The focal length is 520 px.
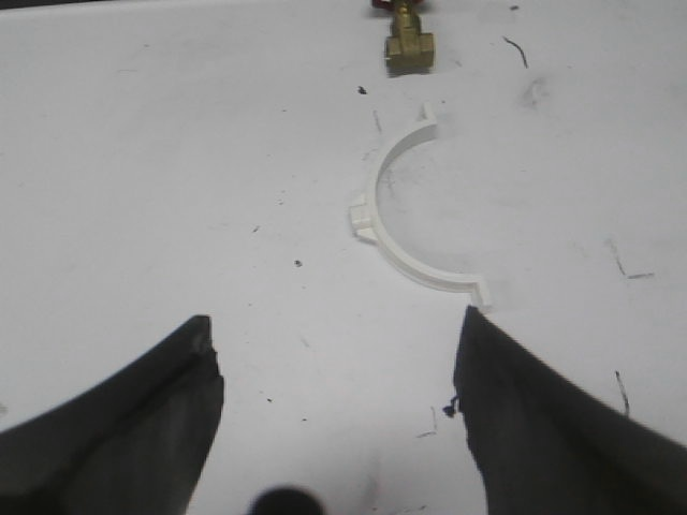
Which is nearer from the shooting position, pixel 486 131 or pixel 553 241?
pixel 553 241

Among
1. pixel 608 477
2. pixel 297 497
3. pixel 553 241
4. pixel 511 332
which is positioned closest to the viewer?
pixel 608 477

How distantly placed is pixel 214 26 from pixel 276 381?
0.282 metres

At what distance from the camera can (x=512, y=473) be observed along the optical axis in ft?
0.300

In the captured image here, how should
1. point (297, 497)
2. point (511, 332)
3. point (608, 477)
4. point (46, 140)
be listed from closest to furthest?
point (608, 477) < point (297, 497) < point (511, 332) < point (46, 140)

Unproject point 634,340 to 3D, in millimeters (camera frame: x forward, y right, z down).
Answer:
(323, 177, 65)

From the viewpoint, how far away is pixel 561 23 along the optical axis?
1.384ft

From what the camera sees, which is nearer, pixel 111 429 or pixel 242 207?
pixel 111 429

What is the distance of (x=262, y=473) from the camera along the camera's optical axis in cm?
29.4

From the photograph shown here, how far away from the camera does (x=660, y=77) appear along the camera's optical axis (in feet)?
1.314

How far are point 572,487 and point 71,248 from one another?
0.345 m

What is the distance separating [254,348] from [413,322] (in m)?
0.099

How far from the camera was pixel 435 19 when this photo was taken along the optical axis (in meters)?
0.424

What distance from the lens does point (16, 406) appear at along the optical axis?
307 mm

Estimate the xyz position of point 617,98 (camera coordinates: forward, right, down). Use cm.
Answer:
(39.3, 20.2, -10.0)

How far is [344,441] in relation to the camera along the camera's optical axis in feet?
0.985

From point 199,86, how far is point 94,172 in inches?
3.86

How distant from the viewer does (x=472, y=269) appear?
1.120ft

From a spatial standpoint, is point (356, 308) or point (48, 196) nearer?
point (356, 308)

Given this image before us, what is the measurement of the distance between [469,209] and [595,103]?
132mm

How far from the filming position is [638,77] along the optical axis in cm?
40.1

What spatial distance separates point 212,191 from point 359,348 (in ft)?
0.482

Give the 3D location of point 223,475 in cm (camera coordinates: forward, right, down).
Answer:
(29.3, -6.7, 13.4)
